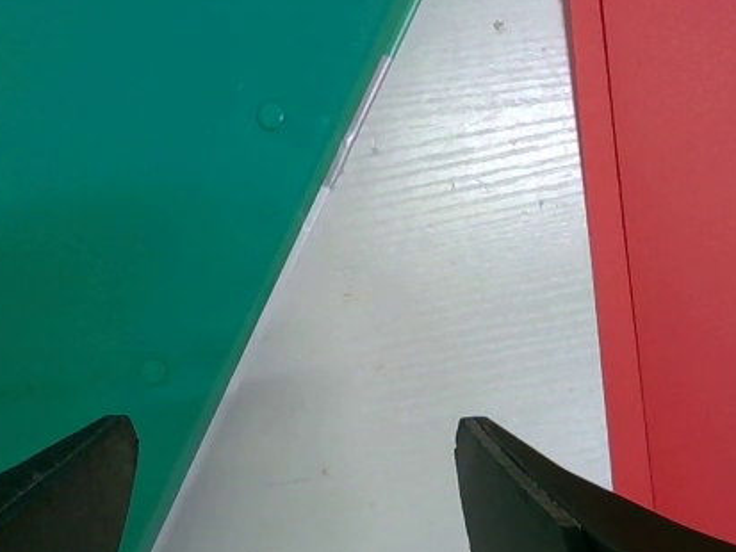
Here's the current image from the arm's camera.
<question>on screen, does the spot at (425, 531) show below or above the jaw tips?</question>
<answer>below</answer>
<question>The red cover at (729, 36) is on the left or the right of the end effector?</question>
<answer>right</answer>
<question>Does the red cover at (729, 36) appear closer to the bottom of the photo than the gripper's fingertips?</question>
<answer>no</answer>
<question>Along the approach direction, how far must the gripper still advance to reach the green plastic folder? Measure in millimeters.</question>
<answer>96</answer>
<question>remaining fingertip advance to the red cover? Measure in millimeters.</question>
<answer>133</answer>
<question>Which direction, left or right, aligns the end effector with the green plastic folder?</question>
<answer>left</answer>
